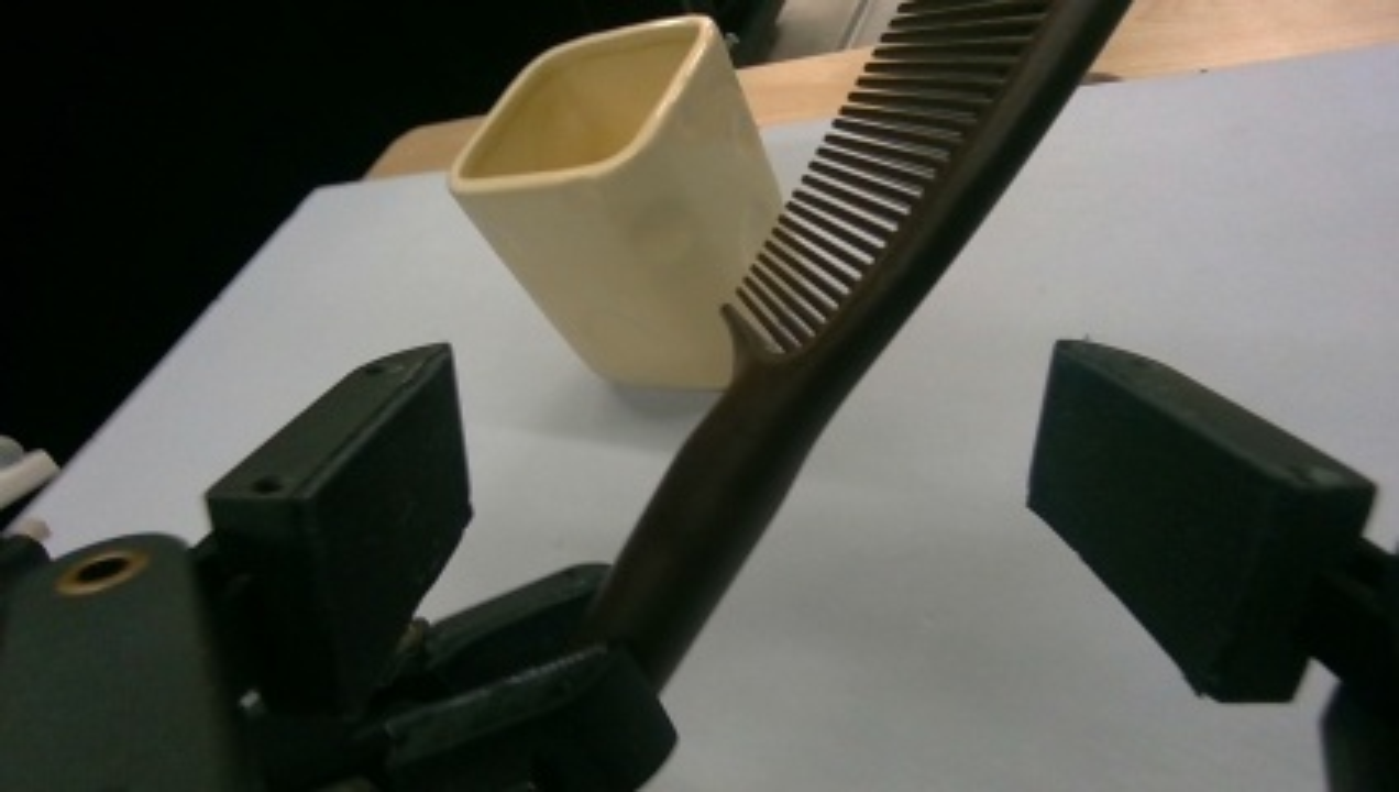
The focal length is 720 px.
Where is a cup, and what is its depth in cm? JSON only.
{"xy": [608, 179], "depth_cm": 20.2}
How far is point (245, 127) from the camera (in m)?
1.080
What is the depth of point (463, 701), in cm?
11.1
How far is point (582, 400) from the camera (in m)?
0.313
